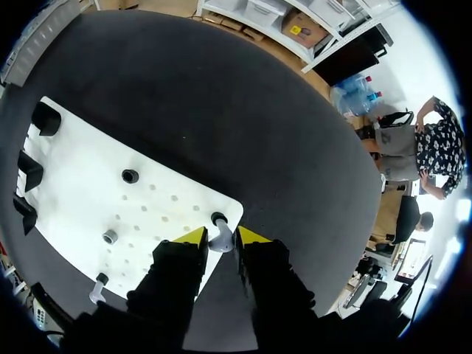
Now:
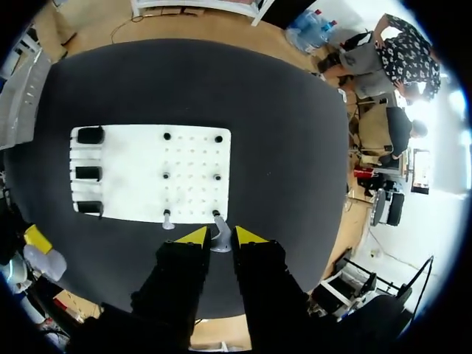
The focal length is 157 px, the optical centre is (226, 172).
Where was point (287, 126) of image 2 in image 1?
[323, 218]
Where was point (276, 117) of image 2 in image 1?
[317, 203]
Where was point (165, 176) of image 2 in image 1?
[106, 239]
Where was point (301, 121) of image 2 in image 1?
[340, 213]
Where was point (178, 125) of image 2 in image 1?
[160, 162]
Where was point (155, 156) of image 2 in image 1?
[105, 199]
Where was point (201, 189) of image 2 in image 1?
hidden
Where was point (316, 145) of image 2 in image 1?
[341, 246]
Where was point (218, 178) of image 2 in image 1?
hidden
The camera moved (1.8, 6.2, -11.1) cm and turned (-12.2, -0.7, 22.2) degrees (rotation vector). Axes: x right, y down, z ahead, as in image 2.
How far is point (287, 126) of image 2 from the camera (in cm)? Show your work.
Match in image 1: (323, 218)
Lens distortion: too large to triangulate
Depth: about 28.4 cm
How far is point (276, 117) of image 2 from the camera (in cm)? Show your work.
Match in image 1: (317, 203)
Lens distortion: too large to triangulate
Depth: about 27.6 cm
